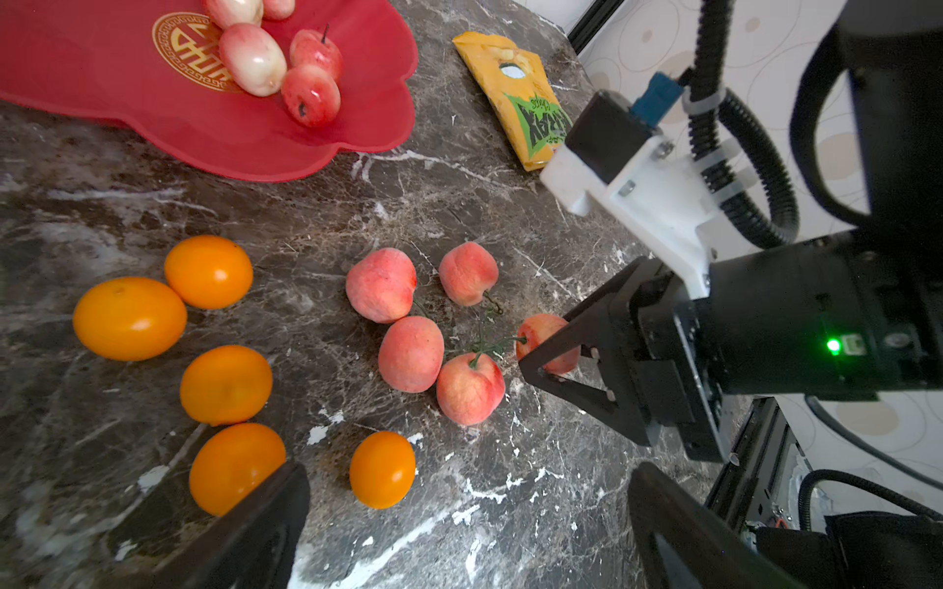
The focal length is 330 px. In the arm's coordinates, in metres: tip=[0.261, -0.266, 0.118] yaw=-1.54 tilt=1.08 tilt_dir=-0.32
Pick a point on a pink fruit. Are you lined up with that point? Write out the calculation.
Pink fruit: at (414, 346)
Where the gripper would land if it went straight down: (371, 484)
Offset right in the image ≈ 0.010 m
Offset up in the image ≈ 0.062 m
Image right, in the arm's axes = (cos(yaw), sin(yaw)) = (cos(-1.54), sin(-1.54)) = (0.031, -1.000)
Image up, in the arm's axes = (-sin(yaw), cos(yaw)) = (1.000, 0.031)
Move = offset right · image right + offset up · image up = 0.010 · (0.031, -1.000) + 0.062 · (1.000, 0.031) = (0.062, -0.008) m
Goal = tip + move = (0.261, -0.266) + (0.062, -0.008) = (0.323, -0.274) m
Distance to move = √(0.062² + (-0.008)²) = 0.063 m
Lined up (within 0.02 m)? 0.063 ≥ 0.02, so no
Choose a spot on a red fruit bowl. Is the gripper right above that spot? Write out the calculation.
Red fruit bowl: at (113, 60)
Where the gripper would land if it went straight down: (371, 484)
Offset right in the image ≈ -0.168 m
Offset up in the image ≈ 0.192 m
Image right, in the arm's axes = (cos(yaw), sin(yaw)) = (cos(-1.54), sin(-1.54)) = (0.031, -1.000)
Image up, in the arm's axes = (-sin(yaw), cos(yaw)) = (1.000, 0.031)
Move = offset right · image right + offset up · image up = -0.168 · (0.031, -1.000) + 0.192 · (1.000, 0.031) = (0.187, 0.174) m
Goal = tip + move = (0.261, -0.266) + (0.187, 0.174) = (0.448, -0.092) m
Distance to move = √(0.187² + 0.174²) = 0.255 m
Lined up (within 0.02 m)? 0.255 ≥ 0.02, so no
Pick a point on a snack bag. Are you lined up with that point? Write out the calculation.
Snack bag: at (506, 68)
Where the gripper would land if it went straight down: (371, 484)
Offset right in the image ≈ 0.104 m
Offset up in the image ≈ 0.414 m
Image right, in the arm's axes = (cos(yaw), sin(yaw)) = (cos(-1.54), sin(-1.54)) = (0.031, -1.000)
Image up, in the arm's axes = (-sin(yaw), cos(yaw)) = (1.000, 0.031)
Move = offset right · image right + offset up · image up = 0.104 · (0.031, -1.000) + 0.414 · (1.000, 0.031) = (0.417, -0.091) m
Goal = tip + move = (0.261, -0.266) + (0.417, -0.091) = (0.678, -0.357) m
Distance to move = √(0.417² + (-0.091)²) = 0.427 m
Lined up (within 0.02 m)? 0.427 ≥ 0.02, so no
